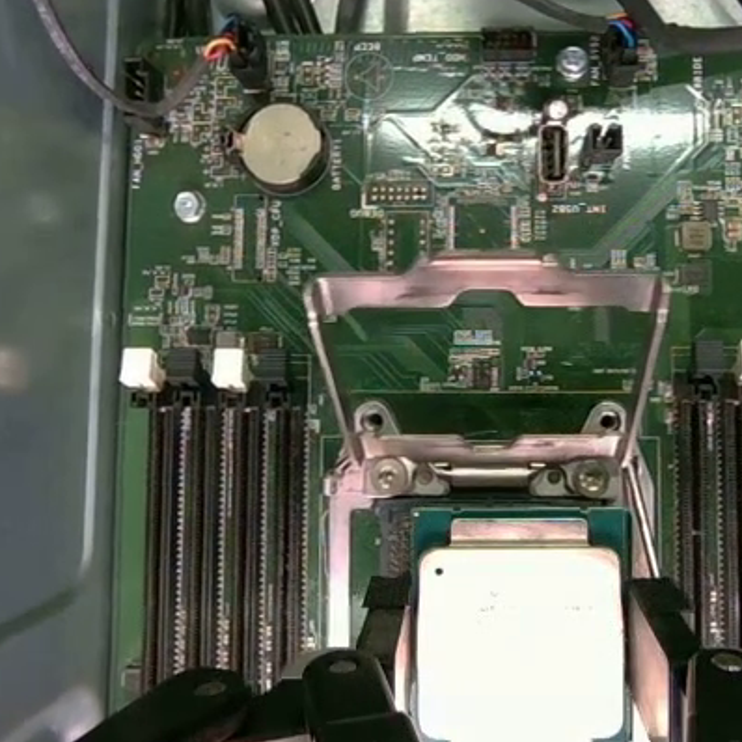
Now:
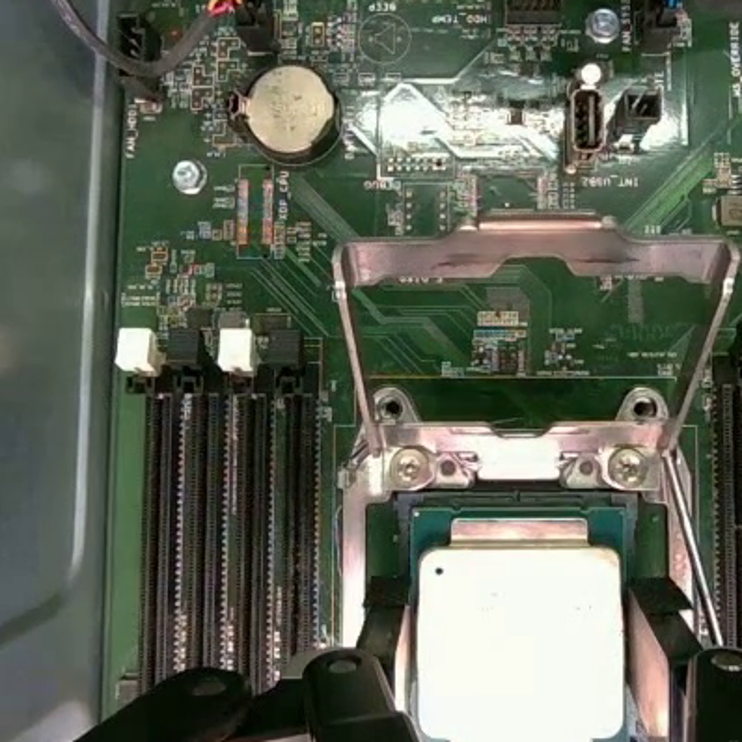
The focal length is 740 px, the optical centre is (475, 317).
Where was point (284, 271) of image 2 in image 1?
[276, 293]
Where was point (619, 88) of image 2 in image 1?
[586, 122]
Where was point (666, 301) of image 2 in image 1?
[626, 322]
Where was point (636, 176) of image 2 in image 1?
[603, 203]
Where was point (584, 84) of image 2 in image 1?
[551, 120]
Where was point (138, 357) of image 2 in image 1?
[141, 374]
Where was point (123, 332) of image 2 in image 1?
[127, 352]
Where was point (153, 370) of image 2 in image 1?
[155, 385]
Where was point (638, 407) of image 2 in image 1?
[604, 420]
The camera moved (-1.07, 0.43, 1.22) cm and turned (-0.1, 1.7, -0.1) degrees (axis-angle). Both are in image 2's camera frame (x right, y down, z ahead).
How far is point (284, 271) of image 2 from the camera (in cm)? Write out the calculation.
Match in image 1: (276, 293)
Lens distortion: small
Without the rotation = (276, 293) rotated by (0.1, -1.7, 0.1) degrees = (252, 291)
Disparity in x = 252 − 284 = -32 px
Pixels from centre = 252 − 475 = -223 px
Depth = (focal length × move right − pixels from centre × move ahead) ÷ disparity = (740 × (-1.07) − (-223) × 1.22) ÷ (-32) = (-791.8 − (-272.06)) ÷ (-32) = -519.74 ÷ (-32) = 16.2 cm
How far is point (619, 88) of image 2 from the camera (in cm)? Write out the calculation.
Match in image 1: (586, 122)
Lens distortion: small
Without the rotation = (586, 122) rotated by (0.1, -1.7, 0.1) degrees = (564, 122)
Disparity in x = 564 − 619 = -55 px
Pixels from centre = 564 − 475 = 89 px
Depth = (focal length × move right − pixels from centre × move ahead) ÷ disparity = (740 × (-1.07) − 89 × 1.22) ÷ (-55) = (-791.8 − 108.58) ÷ (-55) = -900.38 ÷ (-55) = 16.4 cm
